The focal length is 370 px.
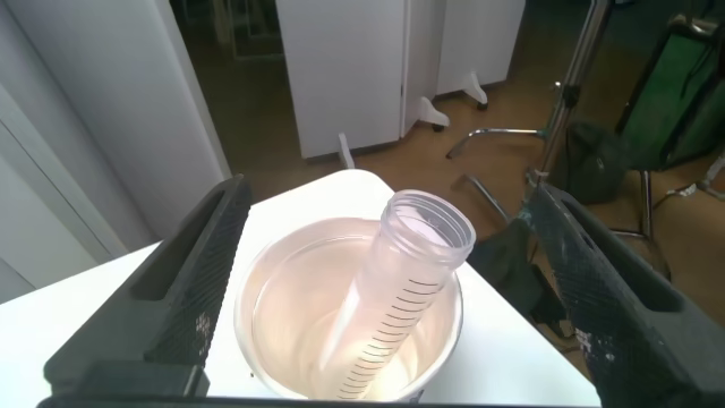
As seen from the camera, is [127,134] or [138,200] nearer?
[127,134]

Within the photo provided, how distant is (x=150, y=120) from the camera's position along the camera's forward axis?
31.19 inches

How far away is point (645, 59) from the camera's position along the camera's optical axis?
2101 millimetres

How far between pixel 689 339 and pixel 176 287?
10.2 cm

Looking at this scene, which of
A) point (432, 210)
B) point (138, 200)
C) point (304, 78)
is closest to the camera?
point (432, 210)

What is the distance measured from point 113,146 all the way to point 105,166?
0.196 ft

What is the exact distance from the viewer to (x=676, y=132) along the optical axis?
1.23 metres

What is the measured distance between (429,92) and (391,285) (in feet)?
5.28

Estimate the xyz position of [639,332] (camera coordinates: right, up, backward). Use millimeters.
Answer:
(55, -25, -72)

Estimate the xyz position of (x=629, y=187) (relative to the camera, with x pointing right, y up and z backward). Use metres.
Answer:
(0.952, 0.072, -1.286)

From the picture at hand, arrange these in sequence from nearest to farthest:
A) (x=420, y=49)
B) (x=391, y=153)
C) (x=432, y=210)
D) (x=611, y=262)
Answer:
(x=611, y=262), (x=432, y=210), (x=420, y=49), (x=391, y=153)

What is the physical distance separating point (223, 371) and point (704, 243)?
4.832ft

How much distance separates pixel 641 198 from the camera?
1.14 metres

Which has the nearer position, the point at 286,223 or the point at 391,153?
the point at 286,223

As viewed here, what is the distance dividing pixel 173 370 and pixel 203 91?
6.893 ft

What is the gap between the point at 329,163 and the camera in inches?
57.66

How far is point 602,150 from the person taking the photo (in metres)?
1.15

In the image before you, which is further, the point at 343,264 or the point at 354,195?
the point at 354,195

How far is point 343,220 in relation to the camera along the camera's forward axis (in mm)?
148

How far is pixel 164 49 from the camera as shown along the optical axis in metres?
0.68

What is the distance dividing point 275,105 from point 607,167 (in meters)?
1.40

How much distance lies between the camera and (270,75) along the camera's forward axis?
201.2cm

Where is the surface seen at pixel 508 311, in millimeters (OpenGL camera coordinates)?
(87, -60, -215)
